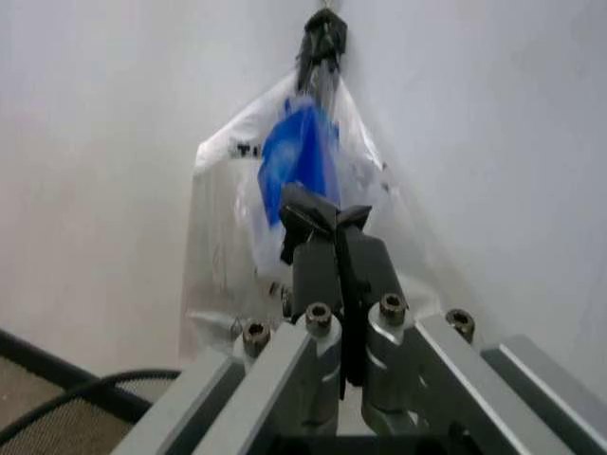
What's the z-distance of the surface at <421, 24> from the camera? 415 millimetres.
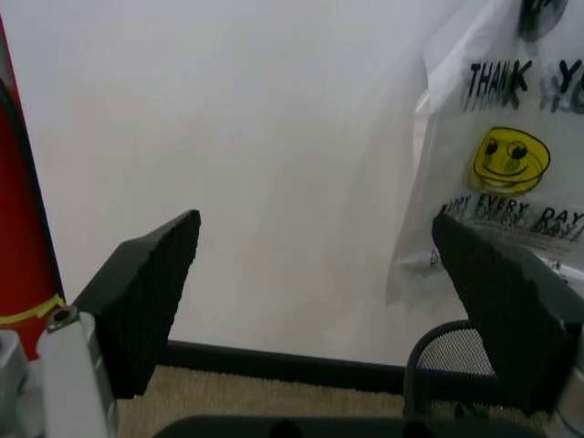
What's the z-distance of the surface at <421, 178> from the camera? 410 millimetres.
